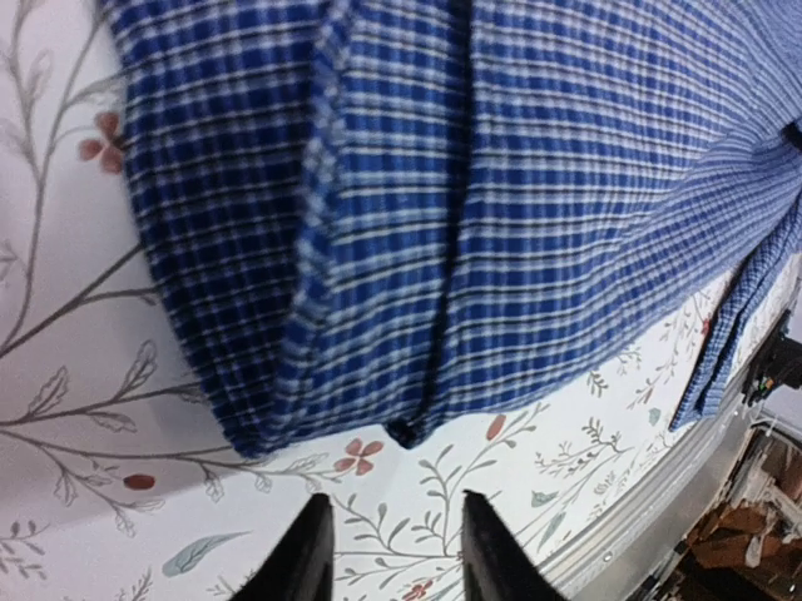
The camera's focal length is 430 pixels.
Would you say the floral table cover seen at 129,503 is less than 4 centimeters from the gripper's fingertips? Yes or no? No.
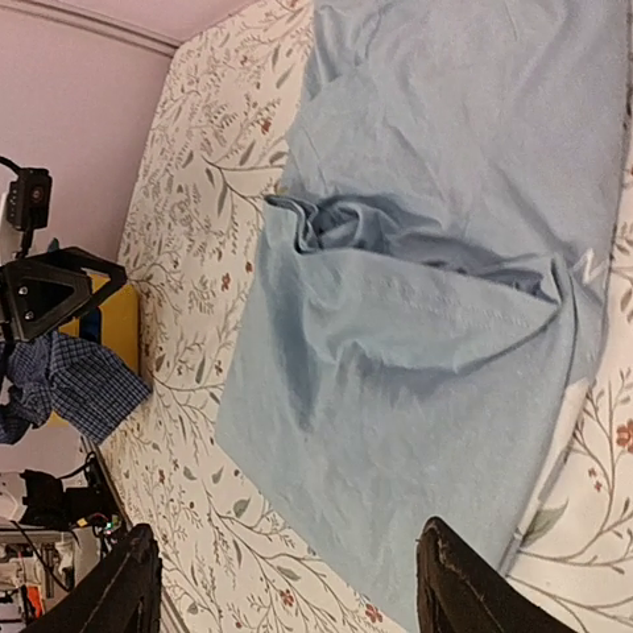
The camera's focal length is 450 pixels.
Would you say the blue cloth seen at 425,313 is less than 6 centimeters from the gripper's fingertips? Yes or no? No.
